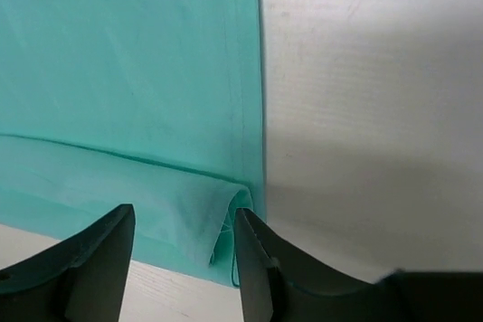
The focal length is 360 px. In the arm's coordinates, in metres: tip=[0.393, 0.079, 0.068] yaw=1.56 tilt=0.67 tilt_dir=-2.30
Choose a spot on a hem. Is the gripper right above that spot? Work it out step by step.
Hem: at (257, 89)
Spot straight below the gripper: (240, 167)
Offset right in the picture: about 0.007 m
Offset up in the picture: about 0.044 m
Picture right, in the arm's axes = (cos(yaw), sin(yaw)) = (cos(1.56), sin(1.56)) = (0.011, 1.000)
Picture up, in the arm's axes = (-sin(yaw), cos(yaw)) = (-1.000, 0.011)
Move = offset right * picture right + offset up * picture up = 0.007 * (0.011, 1.000) + 0.044 * (-1.000, 0.011) = (-0.044, 0.007) m
Goal = tip + move = (0.393, 0.079) + (-0.044, 0.007) = (0.349, 0.086) m
Distance to move = sqrt((-0.044)^2 + 0.007^2) = 0.045 m
Lined up (within 0.02 m)? 0.045 >= 0.02, so no
